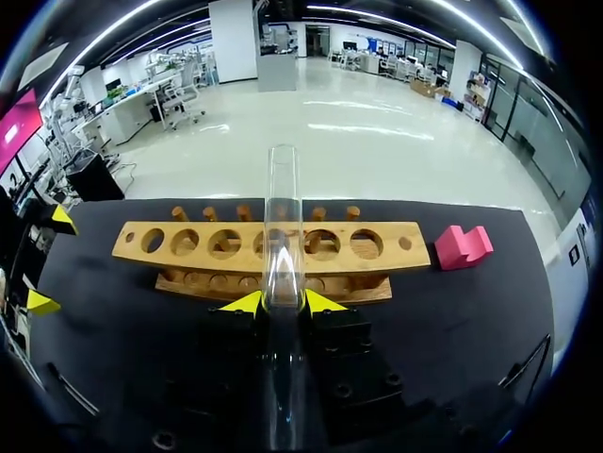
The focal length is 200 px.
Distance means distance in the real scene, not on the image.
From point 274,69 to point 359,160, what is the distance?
2.407 metres

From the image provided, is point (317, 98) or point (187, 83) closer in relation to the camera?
point (187, 83)

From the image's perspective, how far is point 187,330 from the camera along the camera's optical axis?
15.0 cm

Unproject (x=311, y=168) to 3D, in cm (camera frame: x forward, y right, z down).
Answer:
(161.4, 18.1, -42.6)

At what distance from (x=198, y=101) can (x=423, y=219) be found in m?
4.066

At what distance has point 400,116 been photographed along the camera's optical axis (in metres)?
2.482

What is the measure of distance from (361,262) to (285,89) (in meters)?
3.681

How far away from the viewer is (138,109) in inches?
91.68

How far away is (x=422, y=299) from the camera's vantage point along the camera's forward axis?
0.538 ft

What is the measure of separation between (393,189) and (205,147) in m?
1.849

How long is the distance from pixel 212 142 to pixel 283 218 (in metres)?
2.170

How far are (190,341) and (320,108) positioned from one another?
2.924 m

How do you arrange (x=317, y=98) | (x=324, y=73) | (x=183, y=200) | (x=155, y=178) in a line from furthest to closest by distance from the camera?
1. (x=324, y=73)
2. (x=317, y=98)
3. (x=155, y=178)
4. (x=183, y=200)

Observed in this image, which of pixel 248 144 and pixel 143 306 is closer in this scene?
pixel 143 306

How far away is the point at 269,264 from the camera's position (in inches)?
3.67

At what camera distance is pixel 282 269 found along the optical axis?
9.1 centimetres

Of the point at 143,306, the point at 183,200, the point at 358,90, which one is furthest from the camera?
the point at 358,90

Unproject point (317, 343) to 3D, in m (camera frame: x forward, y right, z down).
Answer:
(0.066, 0.011, 0.048)

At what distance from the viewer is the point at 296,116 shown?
2.282 metres

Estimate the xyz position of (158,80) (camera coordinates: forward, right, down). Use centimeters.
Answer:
(248.1, -250.3, -266.2)

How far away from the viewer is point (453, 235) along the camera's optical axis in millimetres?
170

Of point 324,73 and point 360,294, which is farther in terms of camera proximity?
point 324,73

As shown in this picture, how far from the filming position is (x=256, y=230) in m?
0.124
